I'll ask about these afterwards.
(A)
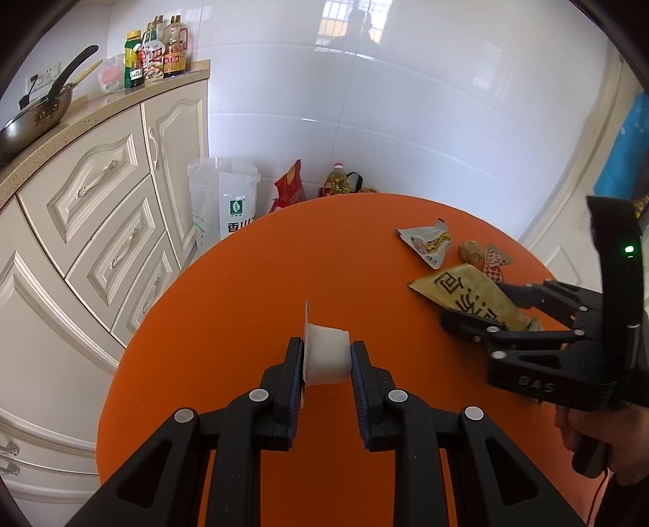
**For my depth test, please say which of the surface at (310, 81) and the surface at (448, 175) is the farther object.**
The surface at (448, 175)

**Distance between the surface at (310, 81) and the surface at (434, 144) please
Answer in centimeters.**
About 36.0 centimeters

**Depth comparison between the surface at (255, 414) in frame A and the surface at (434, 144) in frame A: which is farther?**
The surface at (434, 144) in frame A

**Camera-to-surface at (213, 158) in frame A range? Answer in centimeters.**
About 66.0 centimeters

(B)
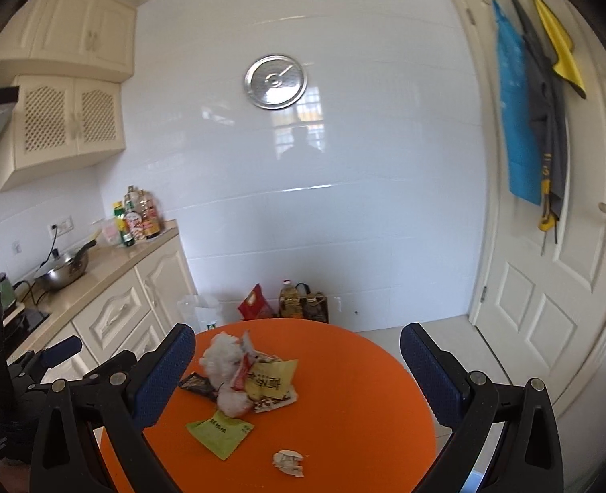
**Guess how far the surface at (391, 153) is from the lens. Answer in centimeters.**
About 108.4 centimeters

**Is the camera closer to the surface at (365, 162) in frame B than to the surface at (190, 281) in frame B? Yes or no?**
Yes

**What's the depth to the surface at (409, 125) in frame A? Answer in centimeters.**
About 53.8 centimeters

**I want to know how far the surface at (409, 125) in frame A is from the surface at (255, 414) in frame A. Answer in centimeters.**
About 67.9 centimeters

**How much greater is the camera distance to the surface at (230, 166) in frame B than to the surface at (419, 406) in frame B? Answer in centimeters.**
About 84.2 centimeters

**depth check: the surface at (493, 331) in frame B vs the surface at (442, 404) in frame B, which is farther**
The surface at (493, 331) in frame B

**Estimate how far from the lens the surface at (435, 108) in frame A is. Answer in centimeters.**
About 48.9 centimeters

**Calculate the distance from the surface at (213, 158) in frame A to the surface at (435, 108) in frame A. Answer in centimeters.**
About 64.0 centimeters

